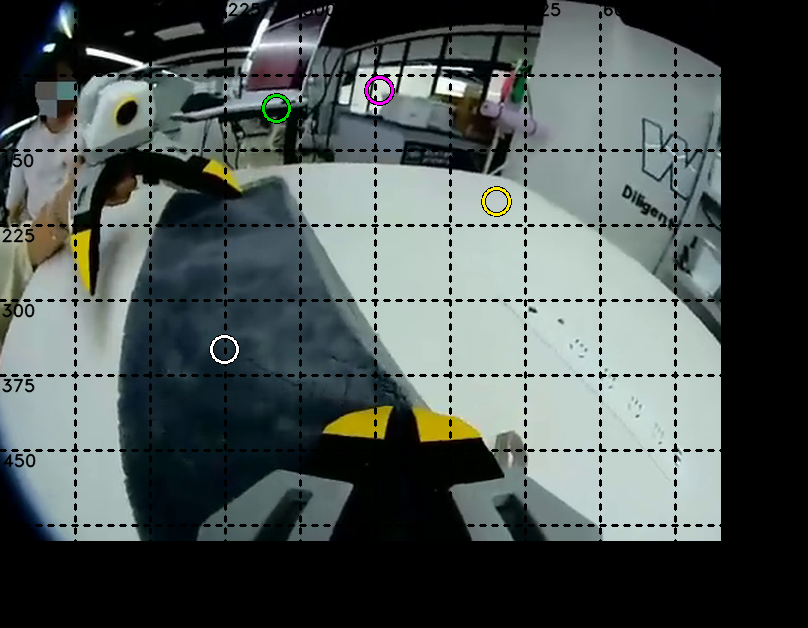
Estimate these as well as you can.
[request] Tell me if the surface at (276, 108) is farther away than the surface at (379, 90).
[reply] no
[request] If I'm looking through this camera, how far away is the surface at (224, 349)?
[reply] about 14.8cm
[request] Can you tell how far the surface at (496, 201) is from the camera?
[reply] about 51.1cm
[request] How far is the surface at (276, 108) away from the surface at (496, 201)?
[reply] about 50.1cm
